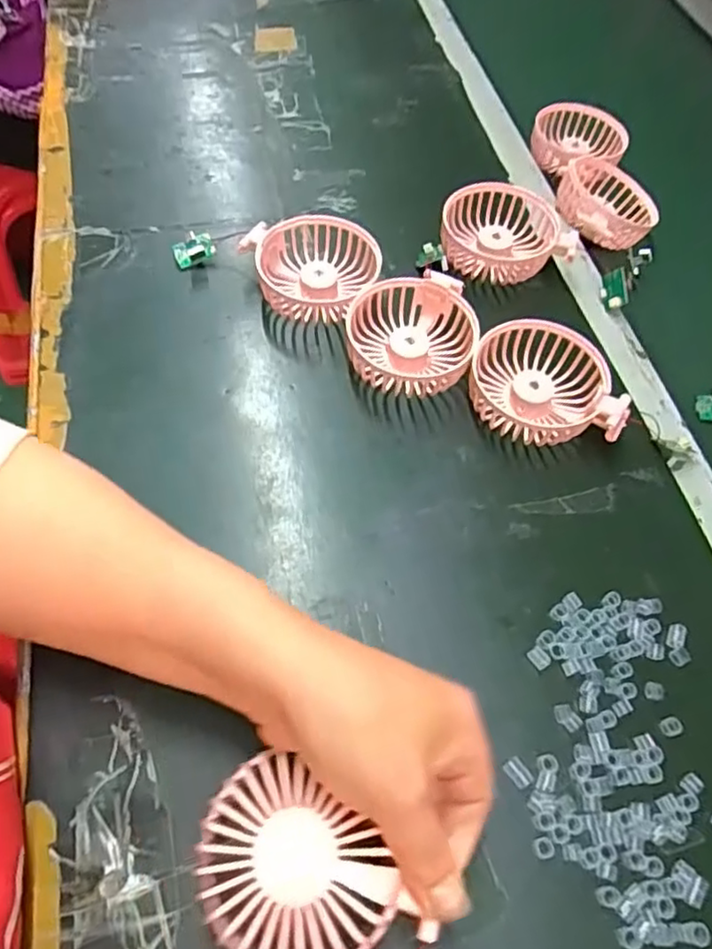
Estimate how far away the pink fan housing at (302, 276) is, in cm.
48.5
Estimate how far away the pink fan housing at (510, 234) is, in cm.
51.3
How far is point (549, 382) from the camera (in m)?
0.42
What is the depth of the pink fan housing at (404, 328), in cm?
45.4
